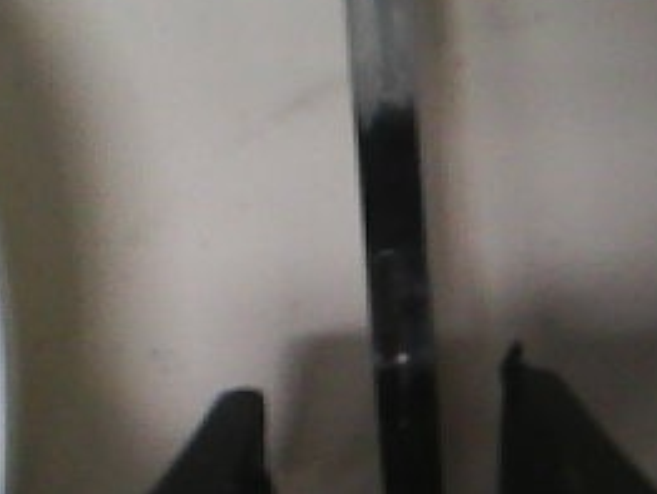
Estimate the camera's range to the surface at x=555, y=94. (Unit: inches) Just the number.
5.2

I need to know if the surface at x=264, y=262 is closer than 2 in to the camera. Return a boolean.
False

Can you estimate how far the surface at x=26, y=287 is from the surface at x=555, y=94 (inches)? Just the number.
2.5

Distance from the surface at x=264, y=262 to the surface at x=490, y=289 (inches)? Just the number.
1.0

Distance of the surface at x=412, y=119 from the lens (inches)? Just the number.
5.2

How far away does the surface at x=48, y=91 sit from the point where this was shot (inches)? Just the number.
5.5

